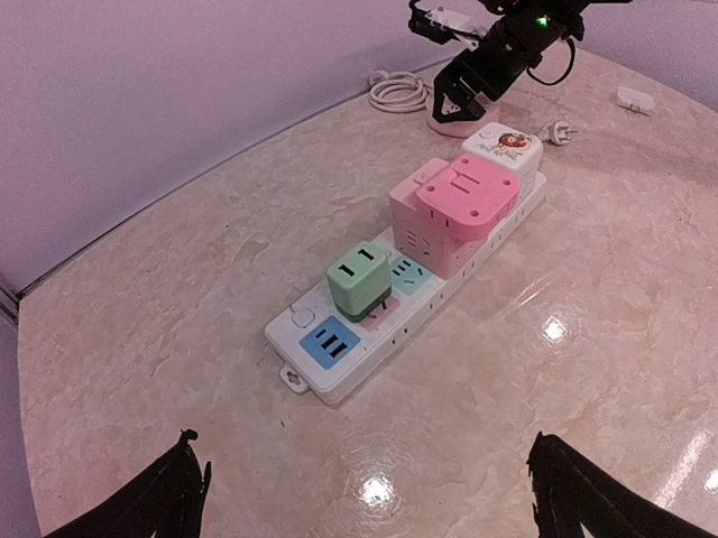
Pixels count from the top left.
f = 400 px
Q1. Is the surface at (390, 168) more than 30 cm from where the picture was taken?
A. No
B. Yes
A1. B

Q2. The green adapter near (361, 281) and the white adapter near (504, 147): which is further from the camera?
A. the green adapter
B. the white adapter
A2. B

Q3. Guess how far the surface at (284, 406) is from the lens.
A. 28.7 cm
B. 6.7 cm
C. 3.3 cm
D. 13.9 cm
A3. A

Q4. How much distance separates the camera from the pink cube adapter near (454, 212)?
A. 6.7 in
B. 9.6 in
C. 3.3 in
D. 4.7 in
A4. B

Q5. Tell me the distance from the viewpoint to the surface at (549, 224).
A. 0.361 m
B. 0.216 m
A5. A

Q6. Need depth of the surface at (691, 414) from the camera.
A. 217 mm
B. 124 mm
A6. A

